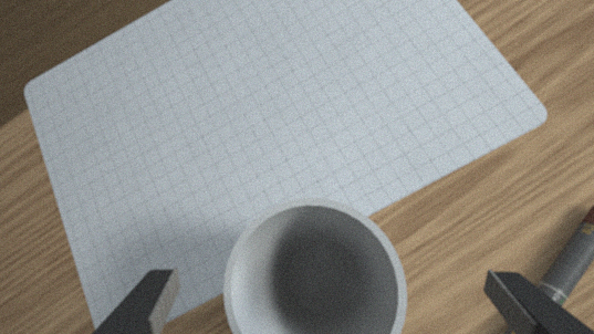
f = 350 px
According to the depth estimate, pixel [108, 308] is 22.4cm from the camera.
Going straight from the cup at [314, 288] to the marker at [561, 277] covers 12.6cm.
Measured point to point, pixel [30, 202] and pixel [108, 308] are 10.1cm apart.
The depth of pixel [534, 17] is 23.3cm.
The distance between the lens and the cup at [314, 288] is 20.7cm.
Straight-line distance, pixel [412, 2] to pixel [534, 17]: 7.6cm.
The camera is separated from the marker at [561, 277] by 18.6cm.
